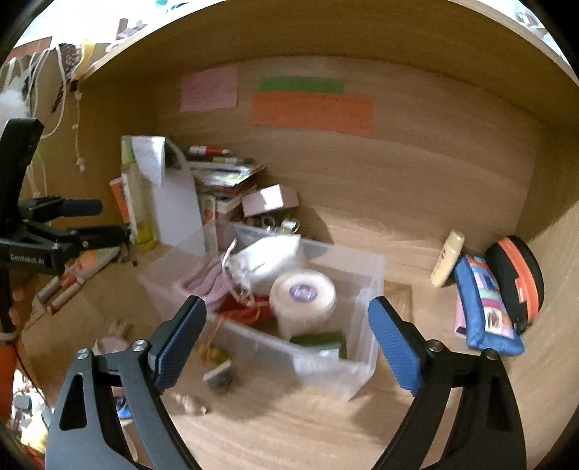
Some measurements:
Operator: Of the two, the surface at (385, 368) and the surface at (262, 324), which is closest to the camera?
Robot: It's the surface at (385, 368).
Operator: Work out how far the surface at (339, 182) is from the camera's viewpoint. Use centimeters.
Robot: 35.8 centimetres from the camera.
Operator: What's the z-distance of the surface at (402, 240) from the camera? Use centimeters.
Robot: Maybe 36.0 centimetres.
